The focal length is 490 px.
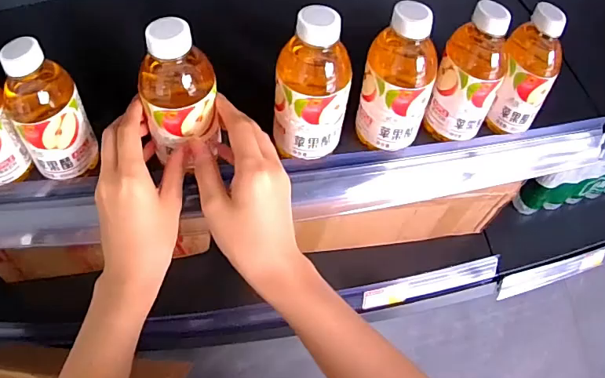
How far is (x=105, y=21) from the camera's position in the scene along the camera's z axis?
1.773ft

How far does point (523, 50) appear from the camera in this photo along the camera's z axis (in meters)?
0.410

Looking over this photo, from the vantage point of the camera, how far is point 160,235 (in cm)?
33.3

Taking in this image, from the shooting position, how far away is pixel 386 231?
0.732 meters

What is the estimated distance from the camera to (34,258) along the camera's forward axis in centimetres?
61.1

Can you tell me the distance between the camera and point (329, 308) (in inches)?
12.95

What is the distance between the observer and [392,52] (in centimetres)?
37.0

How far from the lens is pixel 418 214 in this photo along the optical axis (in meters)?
0.710

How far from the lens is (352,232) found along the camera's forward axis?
72.4cm
